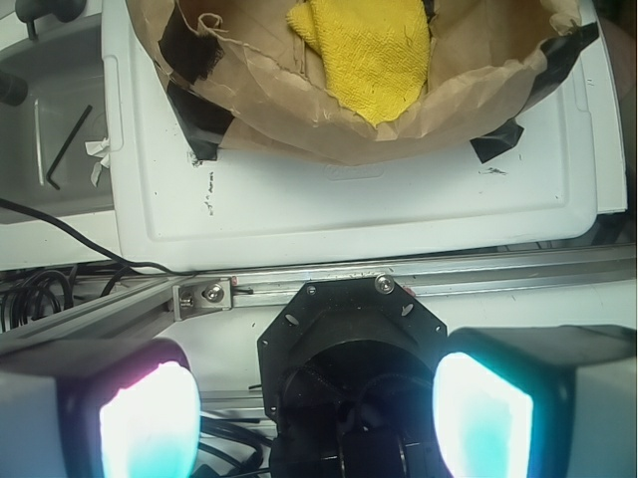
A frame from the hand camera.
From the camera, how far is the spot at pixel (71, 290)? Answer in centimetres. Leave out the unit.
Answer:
29.2
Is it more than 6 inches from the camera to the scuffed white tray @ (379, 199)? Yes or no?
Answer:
Yes
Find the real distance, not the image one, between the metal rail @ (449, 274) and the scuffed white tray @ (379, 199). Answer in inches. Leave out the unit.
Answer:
3.5
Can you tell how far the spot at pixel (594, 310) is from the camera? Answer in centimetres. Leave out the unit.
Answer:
27.7
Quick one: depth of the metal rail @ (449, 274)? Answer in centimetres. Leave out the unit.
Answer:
28.0
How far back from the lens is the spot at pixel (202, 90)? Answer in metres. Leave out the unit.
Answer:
0.163
